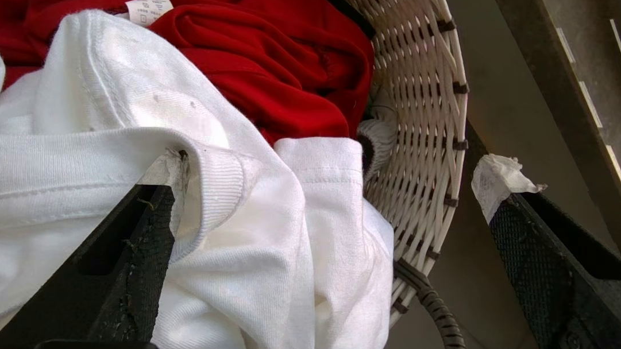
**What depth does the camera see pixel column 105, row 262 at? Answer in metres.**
0.077

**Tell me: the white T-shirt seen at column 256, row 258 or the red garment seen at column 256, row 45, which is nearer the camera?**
white T-shirt

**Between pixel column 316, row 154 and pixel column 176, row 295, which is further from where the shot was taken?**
pixel column 316, row 154

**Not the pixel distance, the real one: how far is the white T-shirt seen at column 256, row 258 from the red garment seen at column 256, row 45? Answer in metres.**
0.124

